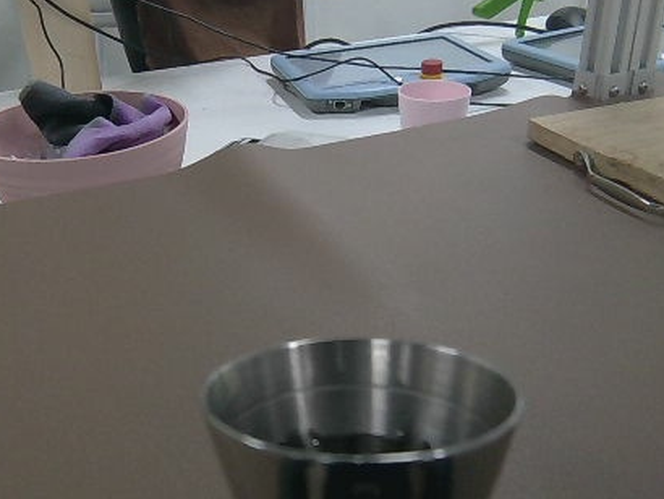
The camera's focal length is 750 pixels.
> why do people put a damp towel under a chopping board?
it keeps the board from sliding around while you cut.
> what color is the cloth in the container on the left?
purple and dark gray
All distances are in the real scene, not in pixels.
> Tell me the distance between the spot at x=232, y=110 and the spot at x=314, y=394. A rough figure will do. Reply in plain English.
The 3D distance between the spot at x=232, y=110 and the spot at x=314, y=394 comes to 858 millimeters.
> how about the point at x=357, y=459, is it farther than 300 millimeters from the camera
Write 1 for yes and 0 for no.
0
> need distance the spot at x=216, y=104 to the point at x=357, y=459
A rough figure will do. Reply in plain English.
A straight line from the spot at x=216, y=104 to the point at x=357, y=459 would be 943 millimeters long.
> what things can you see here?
there's a shiny metal cup, a board with a metal handle, two pink containers, some cloth, blue-framed tablet-like devices and black cables.
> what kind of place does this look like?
it looks like an indoor workspace with a brown-covered surface in front and a white table behind it.
